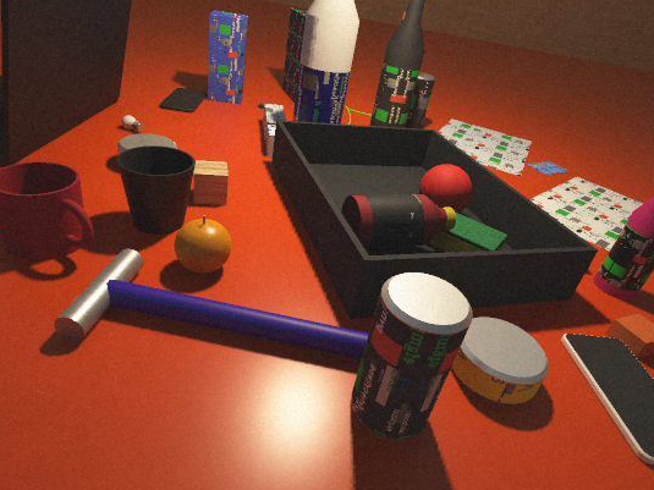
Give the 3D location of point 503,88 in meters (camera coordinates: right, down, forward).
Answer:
(0.664, -0.591, 1.737)

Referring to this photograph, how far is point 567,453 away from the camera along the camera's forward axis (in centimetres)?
38.4

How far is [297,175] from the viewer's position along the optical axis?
64.6cm

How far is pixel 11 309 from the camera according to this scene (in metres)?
0.414

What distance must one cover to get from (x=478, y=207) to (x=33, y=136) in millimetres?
678

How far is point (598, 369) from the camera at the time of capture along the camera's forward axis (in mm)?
467

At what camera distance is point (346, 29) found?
2.376 ft

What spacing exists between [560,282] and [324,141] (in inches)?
17.04

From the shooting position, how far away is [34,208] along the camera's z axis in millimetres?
446

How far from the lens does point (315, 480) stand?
328mm

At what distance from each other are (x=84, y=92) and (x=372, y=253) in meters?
0.570

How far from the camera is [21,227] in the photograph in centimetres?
45.3

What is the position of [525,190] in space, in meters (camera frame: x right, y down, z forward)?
(0.377, -0.105, 0.879)

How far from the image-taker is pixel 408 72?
2.994 feet

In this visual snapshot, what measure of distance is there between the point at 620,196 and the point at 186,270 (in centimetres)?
87.5

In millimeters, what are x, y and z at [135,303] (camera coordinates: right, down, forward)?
(-178, 54, 423)

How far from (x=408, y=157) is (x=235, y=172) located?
331 mm
